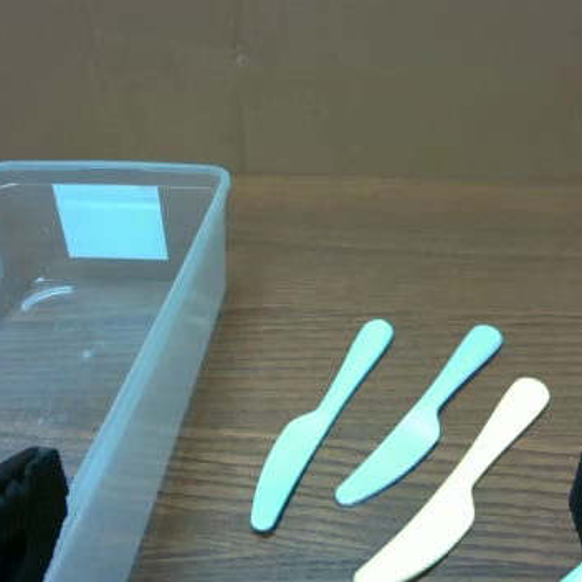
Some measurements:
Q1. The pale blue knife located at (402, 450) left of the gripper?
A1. No.

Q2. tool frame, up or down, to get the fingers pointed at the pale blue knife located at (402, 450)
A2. Down.

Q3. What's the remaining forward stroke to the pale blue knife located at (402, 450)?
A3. 0.163 m.

